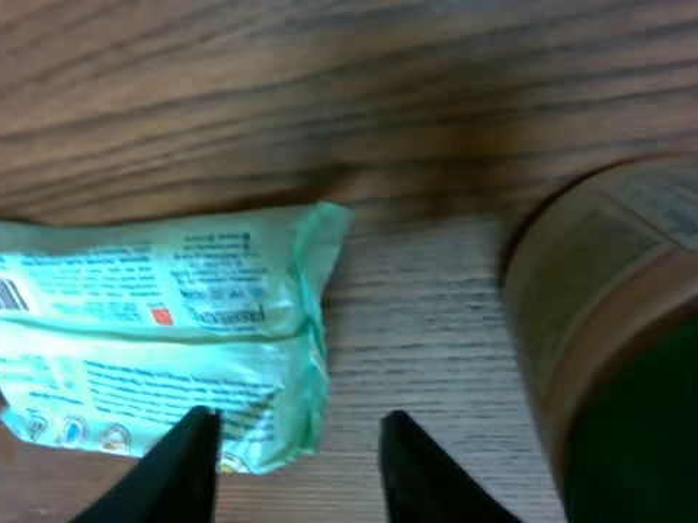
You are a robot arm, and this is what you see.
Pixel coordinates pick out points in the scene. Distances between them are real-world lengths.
How far is the spot at pixel <445, 417> from the spot at pixel <319, 487>?

5 centimeters

How far back from the lens is the spot at pixel <92, 143>?

13 centimeters

Work out which of the spot at pixel <85, 438> and the spot at pixel <319, 487> is closer to the camera.

the spot at pixel <85, 438>

Figure out whether the spot at pixel <575, 96> or the spot at pixel <610, 436> is nearer the camera.

the spot at pixel <610, 436>

Report the point-to-point distance between the spot at pixel <610, 436> and the spot at pixel <85, 438>.

14 centimeters

How do the spot at pixel <445, 417> and the spot at pixel <647, 73> compare, which is closer to the camera?

the spot at pixel <647, 73>

